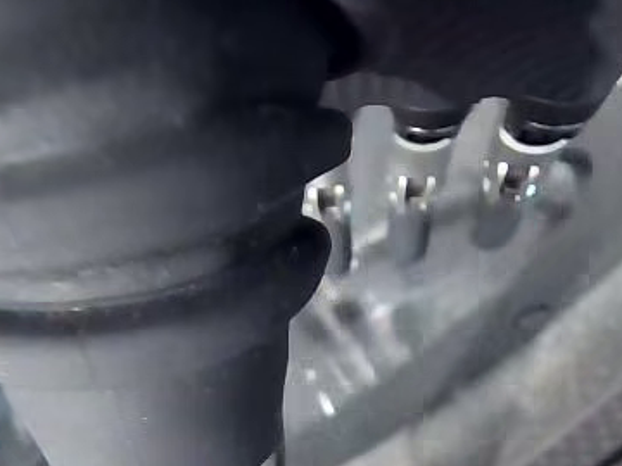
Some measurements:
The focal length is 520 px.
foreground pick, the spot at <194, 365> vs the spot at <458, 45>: spot at <194, 365>
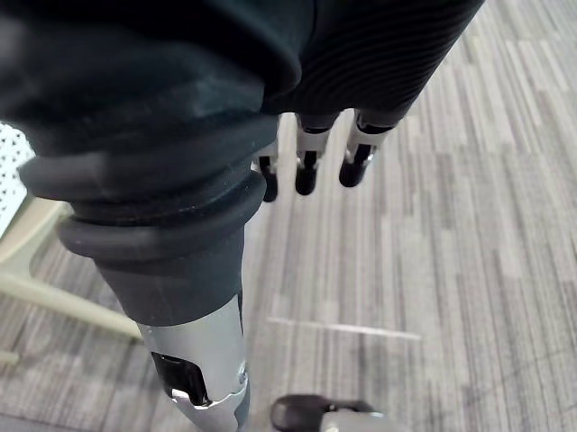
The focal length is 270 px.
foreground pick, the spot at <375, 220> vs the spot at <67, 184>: spot at <67, 184>
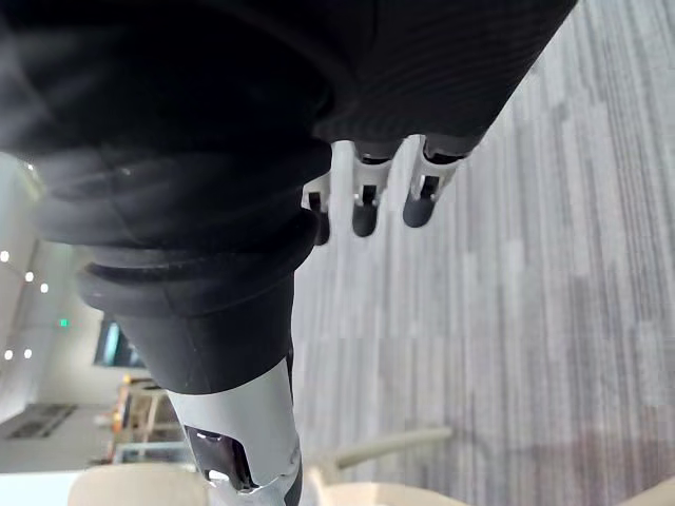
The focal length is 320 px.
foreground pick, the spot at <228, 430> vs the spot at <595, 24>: spot at <228, 430>
